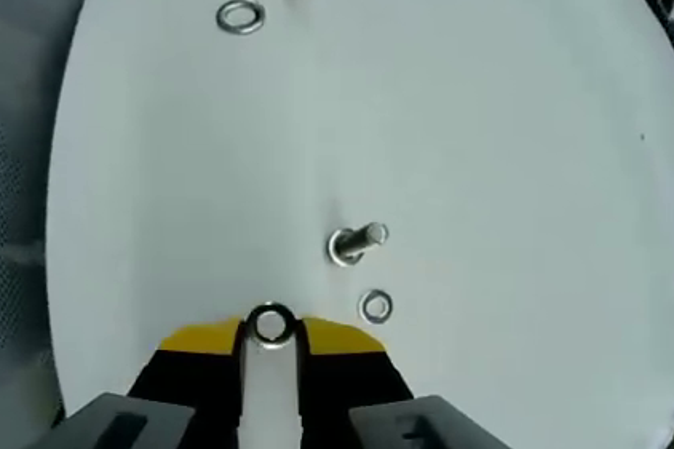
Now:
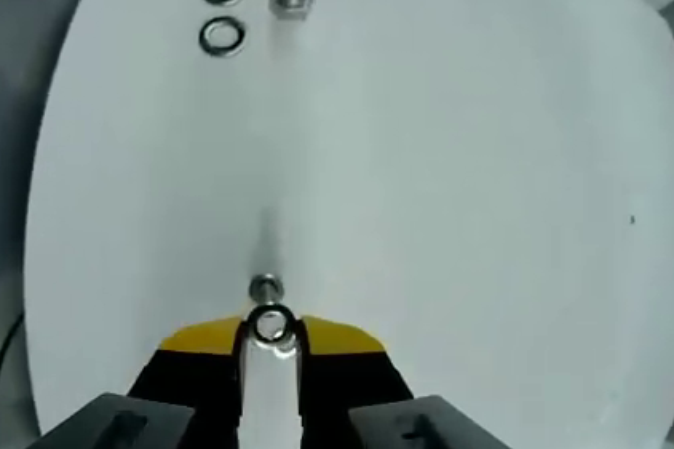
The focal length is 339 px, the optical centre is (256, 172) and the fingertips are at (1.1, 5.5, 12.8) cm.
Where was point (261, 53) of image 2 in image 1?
[276, 29]
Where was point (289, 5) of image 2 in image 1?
out of view
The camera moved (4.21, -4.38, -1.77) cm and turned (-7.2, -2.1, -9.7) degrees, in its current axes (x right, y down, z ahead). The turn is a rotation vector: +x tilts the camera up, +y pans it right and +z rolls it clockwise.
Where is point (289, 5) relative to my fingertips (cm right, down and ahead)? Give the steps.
Match in image 1: out of view, so can't triangulate
Depth by eye ≈ 22.7 cm
Right of the camera ≈ 2.4 cm
Down from the camera ≈ -12.2 cm
Offset = (right, down, depth) − fingertips = (2.4, -12.2, 22.7) − (1.1, 5.5, 12.8) = (1.3, -17.7, 9.9) cm
Between the fingers? no
